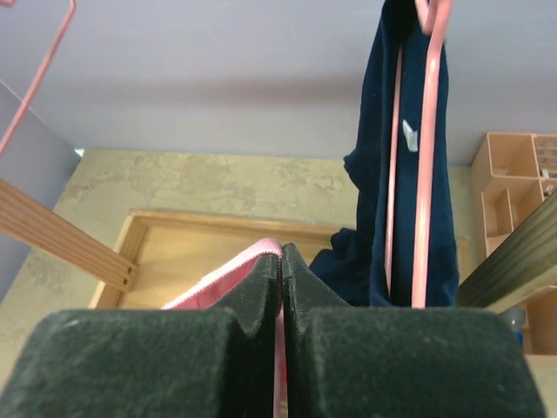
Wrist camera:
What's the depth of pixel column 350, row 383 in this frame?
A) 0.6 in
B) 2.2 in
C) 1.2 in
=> C
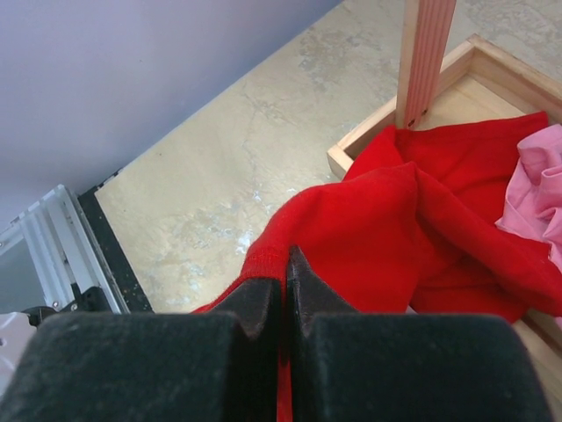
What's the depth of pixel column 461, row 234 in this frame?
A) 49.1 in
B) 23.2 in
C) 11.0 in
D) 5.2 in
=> C
